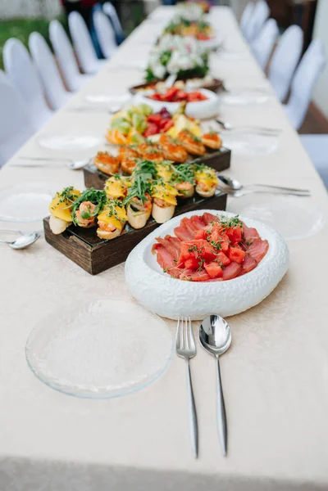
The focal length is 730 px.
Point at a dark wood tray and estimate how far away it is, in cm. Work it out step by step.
Pixel: (119, 246)
Edge pixels: (61, 253), (225, 202)
Size in pixels = √((225 - 61)² + (253 - 202)²) = 172 px
Physical size ≈ 27.0 cm
Depth = focal length · physical size / size in pixels = 730 · 27.0 / 172 = 114.6 cm
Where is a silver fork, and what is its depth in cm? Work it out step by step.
Pixel: (189, 353)
Edge pixels: (182, 317), (195, 457)
Size in pixels = √((195 - 182)² + (457 - 317)²) = 141 px
Physical size ≈ 19.0 cm
Depth = focal length · physical size / size in pixels = 730 · 19.0 / 141 = 98.4 cm
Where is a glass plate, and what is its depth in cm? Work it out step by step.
Pixel: (99, 349)
Edge pixels: (27, 355), (171, 344)
Size in pixels = √((171 - 27)² + (355 - 344)²) = 144 px
Physical size ≈ 19.0 cm
Depth = focal length · physical size / size in pixels = 730 · 19.0 / 144 = 96.3 cm
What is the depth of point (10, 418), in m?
0.895
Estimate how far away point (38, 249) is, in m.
1.215
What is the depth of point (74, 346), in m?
0.963
